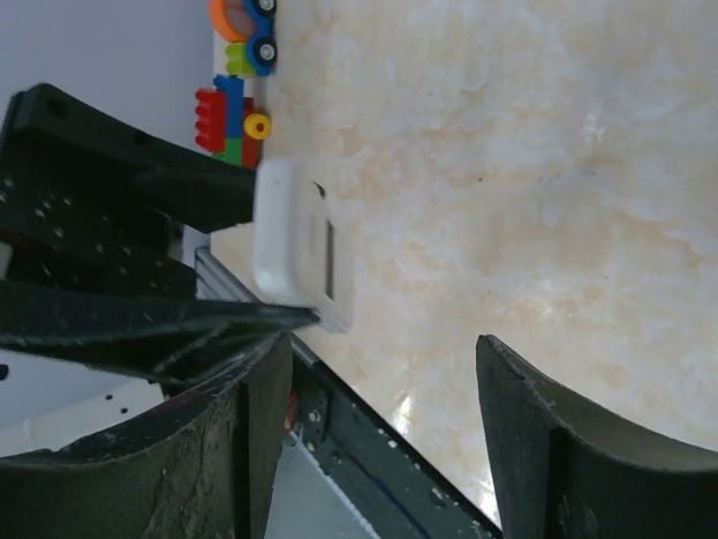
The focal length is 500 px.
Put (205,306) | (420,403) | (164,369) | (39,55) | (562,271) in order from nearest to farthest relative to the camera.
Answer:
(205,306) < (164,369) < (562,271) < (420,403) < (39,55)

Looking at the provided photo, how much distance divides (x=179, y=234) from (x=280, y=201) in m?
0.103

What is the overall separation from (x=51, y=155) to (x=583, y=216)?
268 millimetres

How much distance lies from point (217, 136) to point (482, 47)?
13.06 inches

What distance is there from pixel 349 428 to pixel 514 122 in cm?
35.4

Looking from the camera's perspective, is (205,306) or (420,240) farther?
(420,240)

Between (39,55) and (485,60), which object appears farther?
(39,55)

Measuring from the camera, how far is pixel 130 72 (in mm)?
676

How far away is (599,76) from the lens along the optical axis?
0.268 m

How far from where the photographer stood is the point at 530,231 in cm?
31.9

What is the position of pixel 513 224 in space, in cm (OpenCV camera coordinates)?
(10.4, -3.0, 32.8)

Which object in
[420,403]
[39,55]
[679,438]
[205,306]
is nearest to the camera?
[205,306]

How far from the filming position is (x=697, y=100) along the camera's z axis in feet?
0.756

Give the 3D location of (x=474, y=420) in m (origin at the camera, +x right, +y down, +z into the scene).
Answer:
(0.091, 0.119, 0.385)

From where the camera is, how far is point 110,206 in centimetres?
22.8

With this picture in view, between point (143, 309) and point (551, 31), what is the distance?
267mm

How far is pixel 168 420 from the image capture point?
0.086m

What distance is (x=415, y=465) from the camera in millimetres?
449

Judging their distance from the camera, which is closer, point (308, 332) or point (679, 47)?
point (679, 47)

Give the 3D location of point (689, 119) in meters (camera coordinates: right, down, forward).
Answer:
(0.164, -0.075, 0.235)

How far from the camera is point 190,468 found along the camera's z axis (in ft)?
0.245

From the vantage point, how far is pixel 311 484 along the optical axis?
0.614 m

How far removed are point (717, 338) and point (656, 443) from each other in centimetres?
21.9
